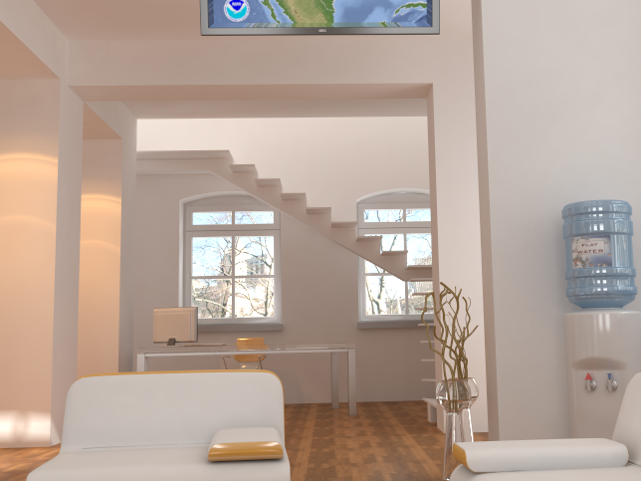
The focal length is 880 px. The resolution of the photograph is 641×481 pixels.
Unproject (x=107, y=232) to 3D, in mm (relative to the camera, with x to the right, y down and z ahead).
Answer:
(-2264, -89, 9580)

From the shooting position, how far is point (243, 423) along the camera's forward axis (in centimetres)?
378

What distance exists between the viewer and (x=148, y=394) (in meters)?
3.81

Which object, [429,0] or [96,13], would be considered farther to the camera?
[96,13]

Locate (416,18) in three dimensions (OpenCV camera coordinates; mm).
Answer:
(560, -1295, 5089)

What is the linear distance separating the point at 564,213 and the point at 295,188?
7.03 metres

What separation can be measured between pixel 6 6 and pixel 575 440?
16.5 feet

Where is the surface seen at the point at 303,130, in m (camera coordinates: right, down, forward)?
(-0.23, -1.45, 11.64)

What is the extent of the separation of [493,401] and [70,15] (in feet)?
14.9

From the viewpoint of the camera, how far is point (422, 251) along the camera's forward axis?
533 inches

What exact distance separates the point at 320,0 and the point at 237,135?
665 centimetres

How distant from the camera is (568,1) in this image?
204 inches

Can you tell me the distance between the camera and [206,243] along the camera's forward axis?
1360 centimetres

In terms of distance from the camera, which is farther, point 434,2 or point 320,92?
point 320,92

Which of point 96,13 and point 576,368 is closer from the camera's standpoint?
point 576,368

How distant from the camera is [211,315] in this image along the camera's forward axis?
1348cm

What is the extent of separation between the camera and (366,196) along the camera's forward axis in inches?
460

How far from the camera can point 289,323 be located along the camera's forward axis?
11358 mm

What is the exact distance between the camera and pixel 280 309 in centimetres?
1173

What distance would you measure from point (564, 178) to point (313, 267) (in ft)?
21.6

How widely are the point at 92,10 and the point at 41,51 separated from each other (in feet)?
1.66

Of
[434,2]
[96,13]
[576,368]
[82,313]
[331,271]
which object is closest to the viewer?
[576,368]

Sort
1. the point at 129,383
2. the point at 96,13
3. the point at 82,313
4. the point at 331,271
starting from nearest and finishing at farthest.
1. the point at 129,383
2. the point at 96,13
3. the point at 82,313
4. the point at 331,271
